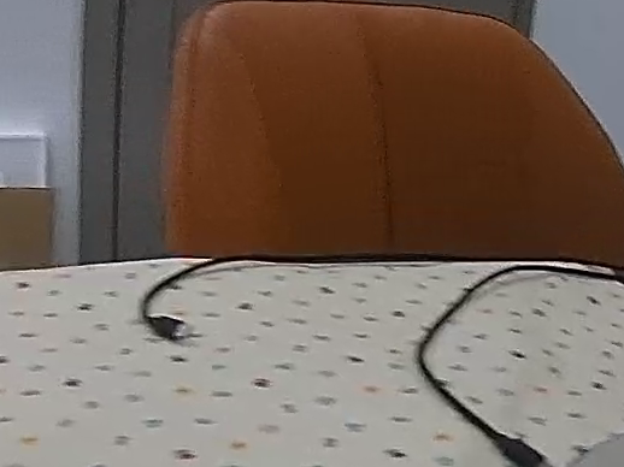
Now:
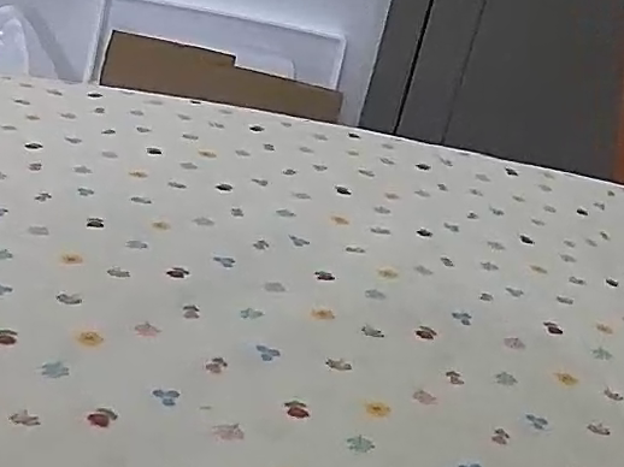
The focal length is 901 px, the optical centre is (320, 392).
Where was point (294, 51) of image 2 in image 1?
[0, 158]
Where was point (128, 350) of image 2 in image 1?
out of view
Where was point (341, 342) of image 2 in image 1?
out of view
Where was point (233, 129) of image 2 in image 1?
out of view
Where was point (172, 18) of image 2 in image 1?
out of view
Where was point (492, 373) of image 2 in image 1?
out of view
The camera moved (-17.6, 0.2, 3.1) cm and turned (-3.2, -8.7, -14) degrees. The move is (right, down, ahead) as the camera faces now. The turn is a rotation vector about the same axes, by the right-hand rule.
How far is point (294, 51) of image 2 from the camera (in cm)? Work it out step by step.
Match in image 1: (0, 158)
Lens distortion: too large to triangulate
Depth by eye ≈ 155.4 cm
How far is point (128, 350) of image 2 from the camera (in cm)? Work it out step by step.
Match in image 1: out of view, so can't triangulate
Depth by eye ≈ 26.3 cm
